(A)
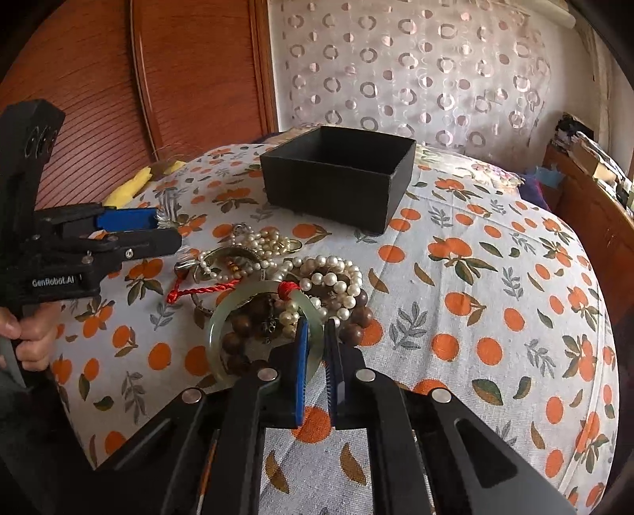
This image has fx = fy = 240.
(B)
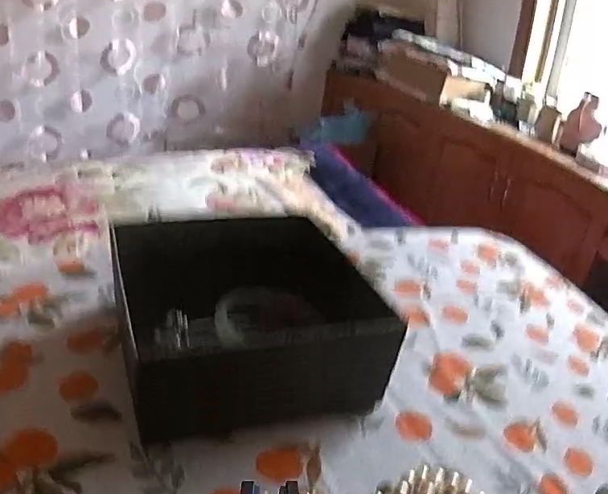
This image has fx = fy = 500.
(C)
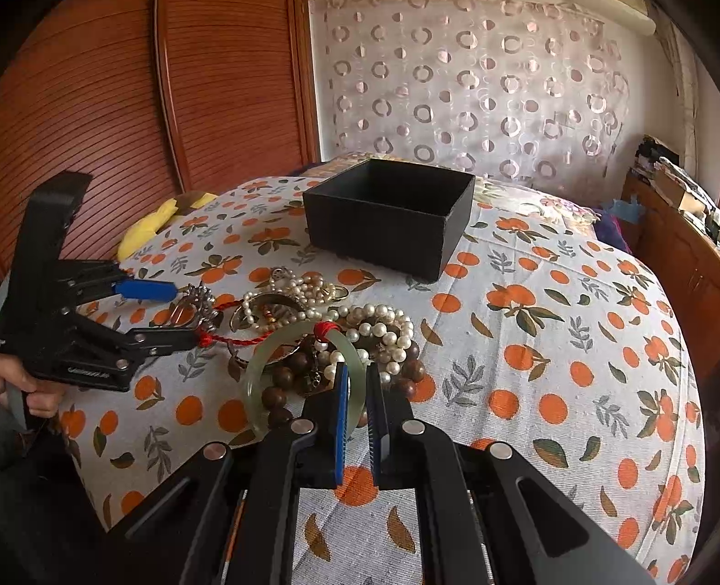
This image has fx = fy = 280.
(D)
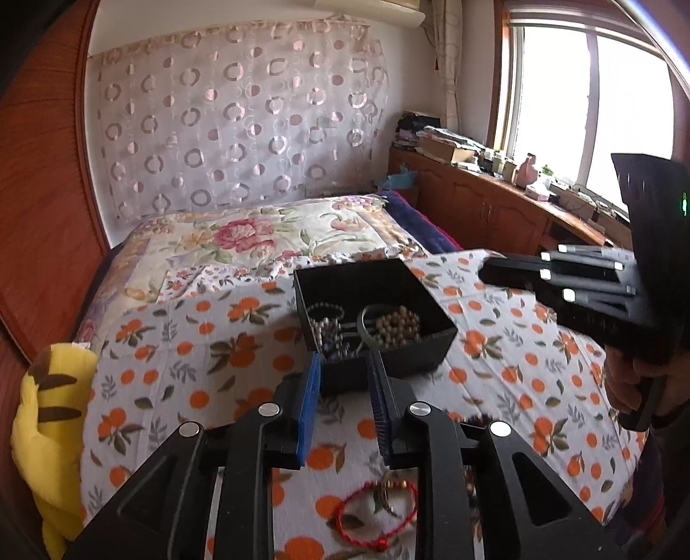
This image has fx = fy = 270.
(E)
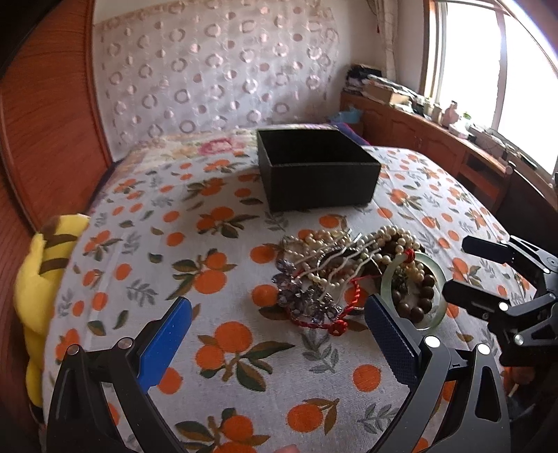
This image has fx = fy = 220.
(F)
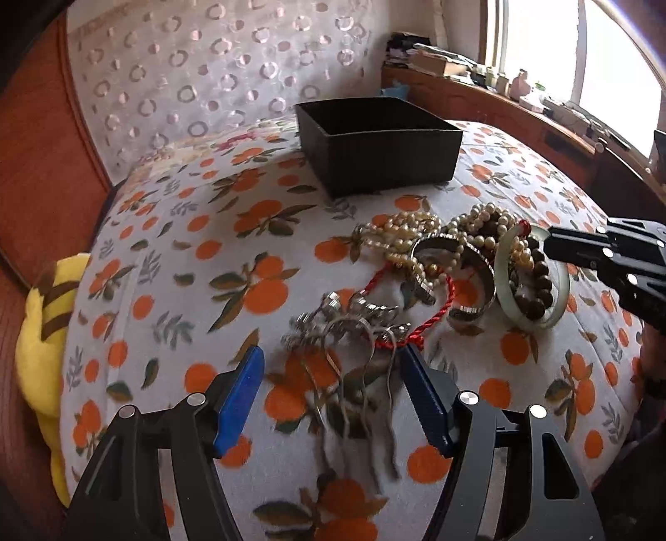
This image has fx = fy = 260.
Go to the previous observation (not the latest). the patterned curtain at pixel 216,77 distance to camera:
149.5 cm
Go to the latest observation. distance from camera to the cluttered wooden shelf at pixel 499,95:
98.1 cm
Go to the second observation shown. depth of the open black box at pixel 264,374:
20.8 cm
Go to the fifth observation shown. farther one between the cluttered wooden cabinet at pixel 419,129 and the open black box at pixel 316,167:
The cluttered wooden cabinet
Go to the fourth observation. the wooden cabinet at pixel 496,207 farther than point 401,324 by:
102.4 cm
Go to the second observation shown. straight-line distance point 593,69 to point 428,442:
202.1 cm
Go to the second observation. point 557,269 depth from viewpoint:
137.5 cm
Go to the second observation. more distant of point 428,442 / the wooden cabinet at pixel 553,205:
The wooden cabinet at pixel 553,205
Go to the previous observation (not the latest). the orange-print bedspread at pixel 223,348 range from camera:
13.2 cm
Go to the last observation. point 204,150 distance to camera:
96.1 cm
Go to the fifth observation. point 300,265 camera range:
17.8 cm
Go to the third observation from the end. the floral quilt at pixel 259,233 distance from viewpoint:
106.5 cm
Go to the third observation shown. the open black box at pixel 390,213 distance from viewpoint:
19.9 cm
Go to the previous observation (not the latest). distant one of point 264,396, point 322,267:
Point 322,267
